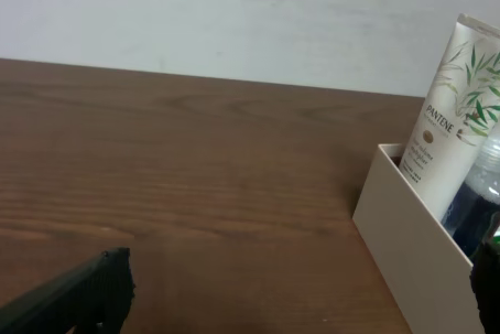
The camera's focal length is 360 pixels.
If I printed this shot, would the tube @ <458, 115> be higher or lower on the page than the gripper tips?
Higher
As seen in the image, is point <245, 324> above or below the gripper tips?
Below
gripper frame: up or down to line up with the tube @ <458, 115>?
Down
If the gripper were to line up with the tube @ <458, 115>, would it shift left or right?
Right
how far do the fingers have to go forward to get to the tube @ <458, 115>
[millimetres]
159 millimetres
